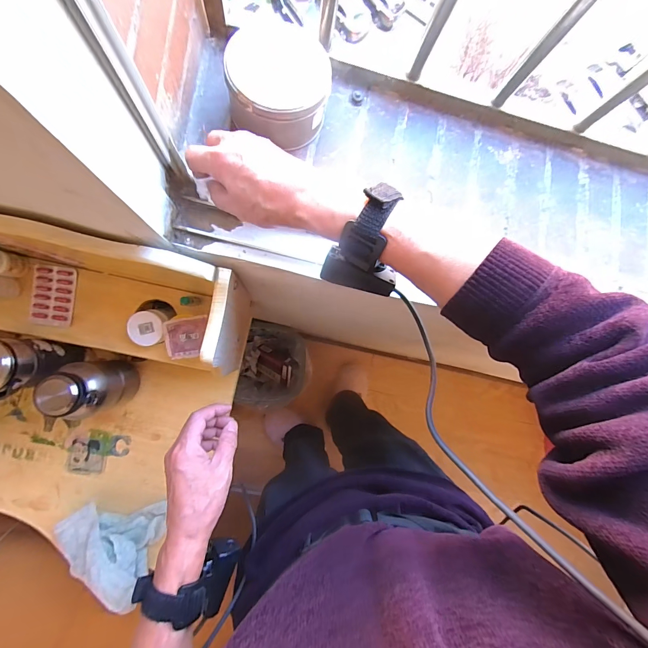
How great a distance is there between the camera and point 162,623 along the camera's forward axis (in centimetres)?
30.5

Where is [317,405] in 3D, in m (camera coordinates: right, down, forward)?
(-0.023, 0.296, 1.222)

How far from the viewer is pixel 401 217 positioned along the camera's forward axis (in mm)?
386

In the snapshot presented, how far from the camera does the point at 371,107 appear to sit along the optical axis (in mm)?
410

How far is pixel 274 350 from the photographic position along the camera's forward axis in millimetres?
1105

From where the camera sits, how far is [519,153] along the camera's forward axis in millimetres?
428

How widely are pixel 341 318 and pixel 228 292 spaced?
0.841 meters

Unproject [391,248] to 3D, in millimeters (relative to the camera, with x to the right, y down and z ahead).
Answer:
(52, -58, 257)

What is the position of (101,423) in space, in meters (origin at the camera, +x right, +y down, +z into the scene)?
(-0.371, 0.167, 0.560)

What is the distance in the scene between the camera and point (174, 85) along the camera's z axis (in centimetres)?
32.1

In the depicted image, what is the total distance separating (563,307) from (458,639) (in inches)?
8.06

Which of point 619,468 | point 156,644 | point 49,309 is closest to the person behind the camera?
point 619,468

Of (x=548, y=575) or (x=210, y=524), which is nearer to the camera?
(x=548, y=575)

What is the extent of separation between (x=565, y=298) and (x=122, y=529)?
67.2 cm

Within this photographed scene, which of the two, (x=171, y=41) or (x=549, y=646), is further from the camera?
(x=171, y=41)

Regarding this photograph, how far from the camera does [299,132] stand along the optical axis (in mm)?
375

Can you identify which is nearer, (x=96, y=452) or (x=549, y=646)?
(x=549, y=646)

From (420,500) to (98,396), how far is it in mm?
431

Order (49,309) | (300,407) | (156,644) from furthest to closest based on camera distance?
(300,407), (49,309), (156,644)

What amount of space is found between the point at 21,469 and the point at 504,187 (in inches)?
33.05

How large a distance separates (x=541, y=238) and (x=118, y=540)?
28.91 inches

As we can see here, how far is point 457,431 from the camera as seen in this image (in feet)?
3.960

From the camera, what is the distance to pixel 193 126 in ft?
1.214
